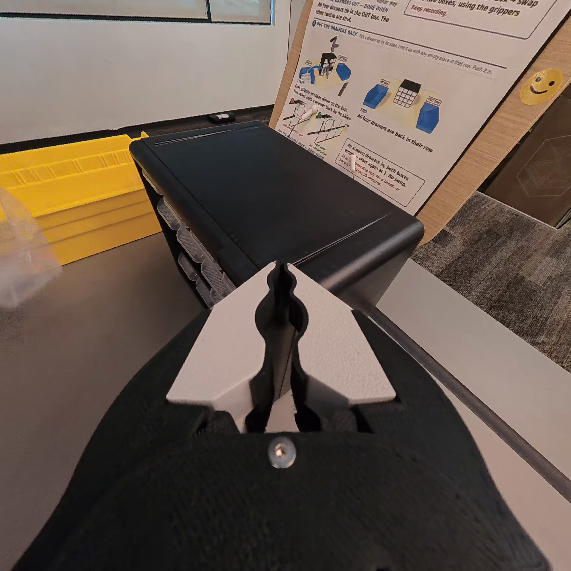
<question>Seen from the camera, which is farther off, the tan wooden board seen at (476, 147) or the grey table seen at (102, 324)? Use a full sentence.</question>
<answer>Comparing how far the tan wooden board seen at (476, 147) and the grey table seen at (102, 324) are from the camera, the farther is the grey table.</answer>
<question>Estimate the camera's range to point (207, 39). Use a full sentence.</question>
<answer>The range from the camera to point (207, 39) is 2.29 meters.</answer>
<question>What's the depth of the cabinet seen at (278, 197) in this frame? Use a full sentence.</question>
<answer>The range from the camera to the cabinet seen at (278, 197) is 0.21 meters.</answer>
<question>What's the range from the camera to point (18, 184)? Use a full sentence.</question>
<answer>Measured from the camera, point (18, 184) is 0.45 meters away.</answer>
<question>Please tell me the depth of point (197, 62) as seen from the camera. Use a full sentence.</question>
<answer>The camera sees point (197, 62) at a depth of 2.35 meters.</answer>
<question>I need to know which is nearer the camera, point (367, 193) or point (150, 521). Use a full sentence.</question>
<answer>Of point (367, 193) and point (150, 521), the one in front from the camera's view is point (150, 521).</answer>
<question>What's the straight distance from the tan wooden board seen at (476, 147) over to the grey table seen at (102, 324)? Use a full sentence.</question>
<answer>From the tan wooden board seen at (476, 147) to the grey table seen at (102, 324) it is 0.51 meters.</answer>
